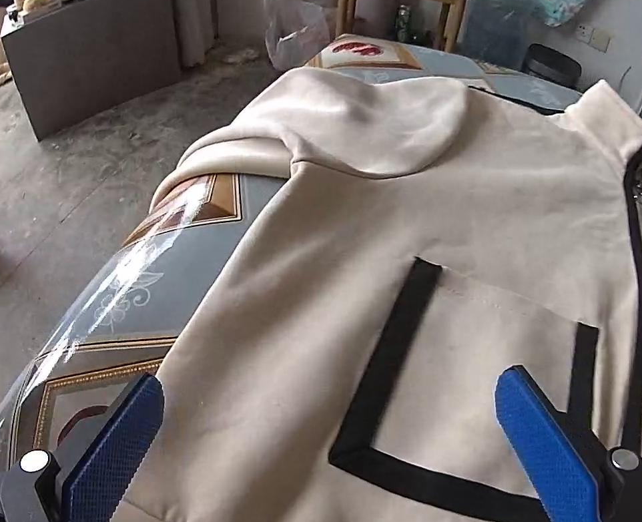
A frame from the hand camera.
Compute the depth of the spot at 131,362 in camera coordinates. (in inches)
7.1in

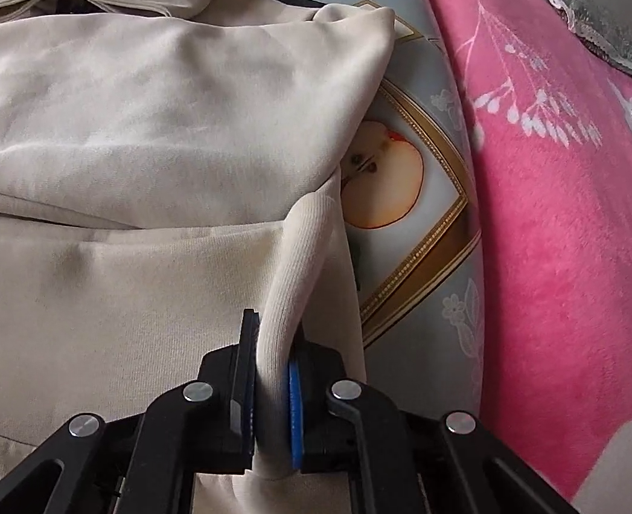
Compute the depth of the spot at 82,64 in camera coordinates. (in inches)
6.8in

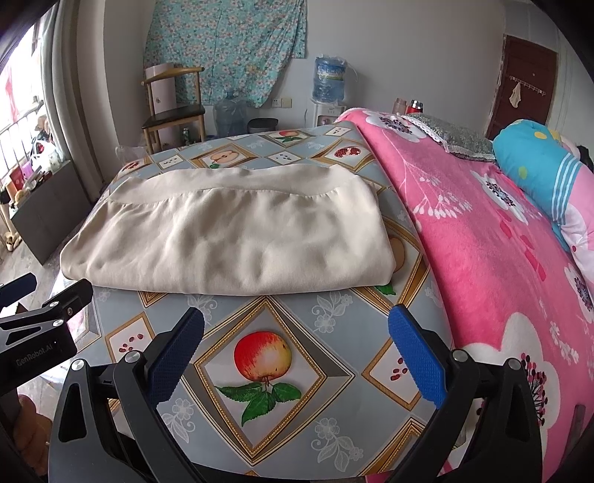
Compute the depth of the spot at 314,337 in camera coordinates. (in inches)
8.7in

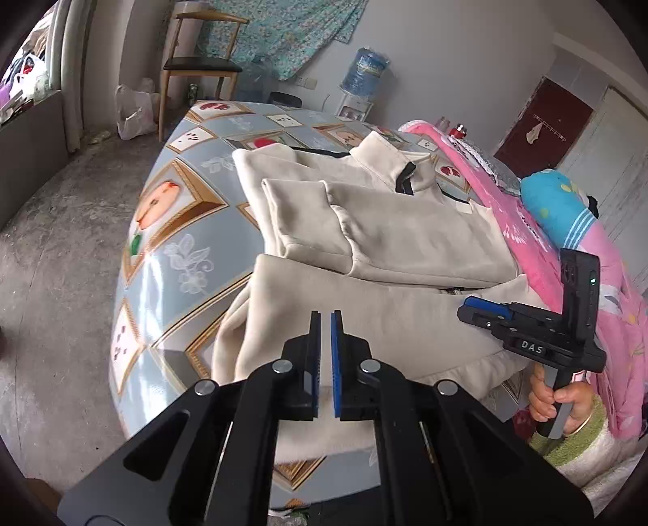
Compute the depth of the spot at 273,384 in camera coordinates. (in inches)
2.7in

